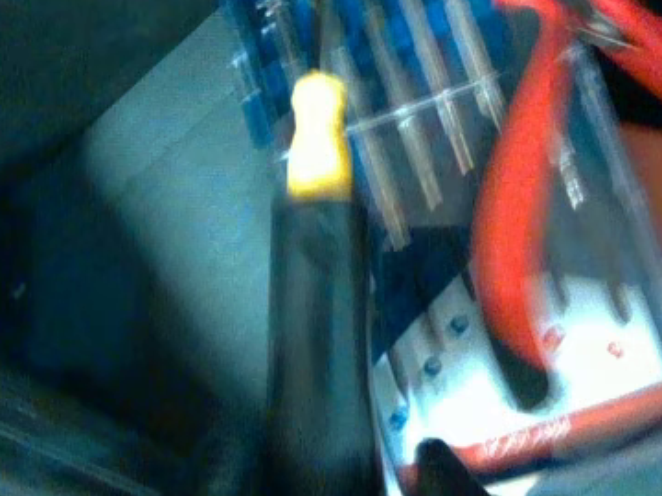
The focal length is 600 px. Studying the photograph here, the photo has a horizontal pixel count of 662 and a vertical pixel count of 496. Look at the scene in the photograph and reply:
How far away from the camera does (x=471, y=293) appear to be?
133 mm

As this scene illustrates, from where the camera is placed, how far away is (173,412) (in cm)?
17.0

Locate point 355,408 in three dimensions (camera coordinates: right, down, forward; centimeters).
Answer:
(0.4, 2.6, 9.5)

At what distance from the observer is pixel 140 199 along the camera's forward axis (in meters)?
0.16

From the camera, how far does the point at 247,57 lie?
13.5 centimetres

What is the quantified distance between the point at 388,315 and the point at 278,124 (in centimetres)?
5.0

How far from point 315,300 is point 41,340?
102mm

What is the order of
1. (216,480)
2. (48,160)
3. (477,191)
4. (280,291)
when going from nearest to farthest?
(216,480) → (280,291) → (477,191) → (48,160)

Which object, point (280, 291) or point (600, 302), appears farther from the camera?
point (600, 302)

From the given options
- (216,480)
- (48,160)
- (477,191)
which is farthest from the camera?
(48,160)

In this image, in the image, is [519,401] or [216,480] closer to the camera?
[216,480]

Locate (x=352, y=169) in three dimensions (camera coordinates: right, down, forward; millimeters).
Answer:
(4, -15, 115)

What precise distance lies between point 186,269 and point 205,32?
0.204 feet

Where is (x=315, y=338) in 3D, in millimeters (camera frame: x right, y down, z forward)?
(-3, 15, 100)

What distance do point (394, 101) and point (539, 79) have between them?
0.098 feet

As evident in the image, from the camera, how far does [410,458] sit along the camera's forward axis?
140 millimetres

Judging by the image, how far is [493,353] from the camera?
0.444 feet

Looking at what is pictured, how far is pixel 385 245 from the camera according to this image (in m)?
0.13

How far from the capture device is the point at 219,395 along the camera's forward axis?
0.553 feet

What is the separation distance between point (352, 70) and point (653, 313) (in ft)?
0.28

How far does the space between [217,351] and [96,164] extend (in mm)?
60

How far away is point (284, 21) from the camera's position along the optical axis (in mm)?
134

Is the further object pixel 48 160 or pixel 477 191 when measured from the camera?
pixel 48 160
